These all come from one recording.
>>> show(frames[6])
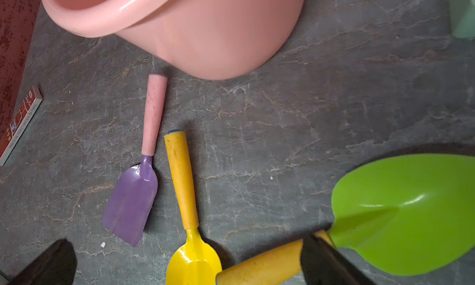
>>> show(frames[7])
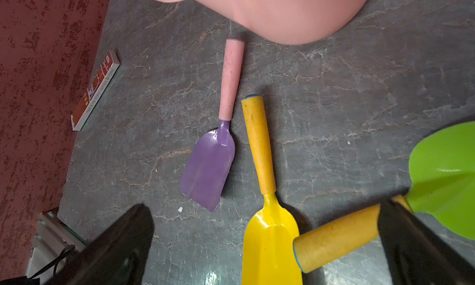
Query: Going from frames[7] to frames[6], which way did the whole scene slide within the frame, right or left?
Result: left
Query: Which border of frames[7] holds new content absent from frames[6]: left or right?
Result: left
